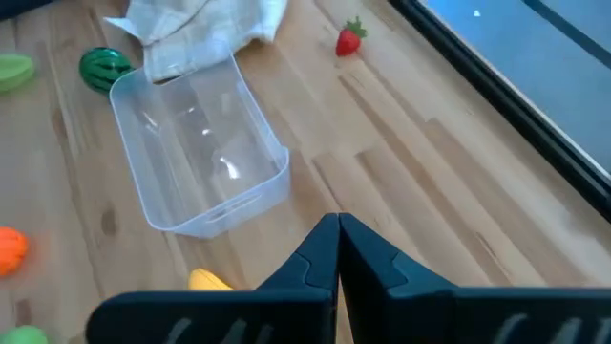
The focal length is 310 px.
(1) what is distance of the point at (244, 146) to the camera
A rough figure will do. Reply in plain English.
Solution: The point at (244, 146) is at a depth of 38cm.
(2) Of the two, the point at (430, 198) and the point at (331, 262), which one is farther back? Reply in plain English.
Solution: Between the point at (430, 198) and the point at (331, 262), the object deeper in the scene is the point at (430, 198).
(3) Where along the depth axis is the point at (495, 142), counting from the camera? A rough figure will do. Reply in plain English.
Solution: The z-distance from the camera to the point at (495, 142) is 36cm.
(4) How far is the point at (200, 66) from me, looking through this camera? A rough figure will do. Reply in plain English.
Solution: By my estimate, the point at (200, 66) is 43cm from the camera.
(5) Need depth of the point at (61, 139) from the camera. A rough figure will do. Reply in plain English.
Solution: Relative to the camera, the point at (61, 139) sits at a depth of 40cm.
